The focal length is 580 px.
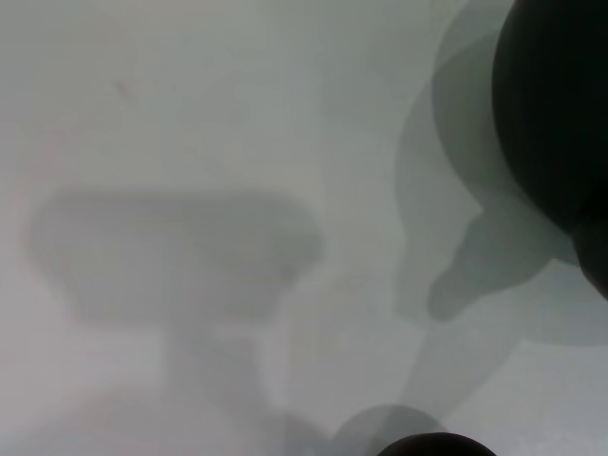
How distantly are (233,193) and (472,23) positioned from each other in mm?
123

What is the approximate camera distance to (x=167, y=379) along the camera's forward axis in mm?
201

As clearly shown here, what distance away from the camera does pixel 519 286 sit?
0.21m

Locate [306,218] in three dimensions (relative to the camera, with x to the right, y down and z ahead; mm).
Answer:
(3, -4, 218)

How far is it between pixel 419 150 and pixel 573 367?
0.316 ft

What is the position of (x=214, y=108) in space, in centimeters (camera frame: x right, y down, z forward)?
(-3.3, -4.8, 22.8)

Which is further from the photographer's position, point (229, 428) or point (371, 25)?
point (371, 25)

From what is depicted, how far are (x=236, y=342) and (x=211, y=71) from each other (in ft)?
0.35

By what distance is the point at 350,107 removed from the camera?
0.23 metres

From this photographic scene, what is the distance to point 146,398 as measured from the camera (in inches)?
7.86

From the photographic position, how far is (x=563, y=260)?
0.715ft

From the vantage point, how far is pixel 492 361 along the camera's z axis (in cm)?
20.7

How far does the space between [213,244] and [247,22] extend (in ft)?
0.31

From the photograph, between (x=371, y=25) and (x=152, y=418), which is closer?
(x=152, y=418)

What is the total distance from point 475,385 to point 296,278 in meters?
0.07

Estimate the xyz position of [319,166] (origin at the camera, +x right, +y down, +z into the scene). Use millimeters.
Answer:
(9, -25, 223)

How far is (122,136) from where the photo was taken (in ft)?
0.73

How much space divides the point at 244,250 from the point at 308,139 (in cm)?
5.1

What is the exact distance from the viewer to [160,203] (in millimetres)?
217

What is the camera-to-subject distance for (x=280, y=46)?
0.24 m
